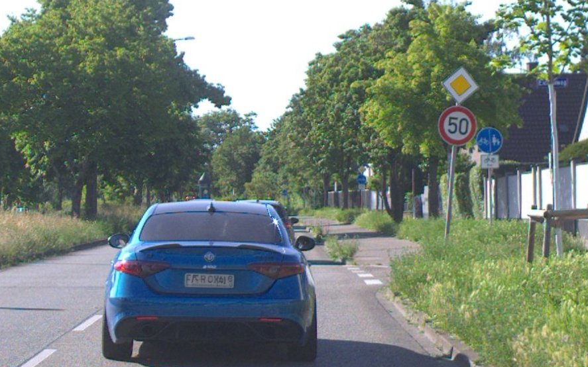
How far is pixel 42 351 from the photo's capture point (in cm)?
2099

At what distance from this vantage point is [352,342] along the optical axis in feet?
75.8

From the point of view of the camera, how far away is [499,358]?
19.2 m

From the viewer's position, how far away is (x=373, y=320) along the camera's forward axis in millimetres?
26673

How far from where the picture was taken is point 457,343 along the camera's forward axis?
890 inches

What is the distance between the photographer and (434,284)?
28899 millimetres

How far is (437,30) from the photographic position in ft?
218

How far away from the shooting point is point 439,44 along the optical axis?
6690 cm

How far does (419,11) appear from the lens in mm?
79451
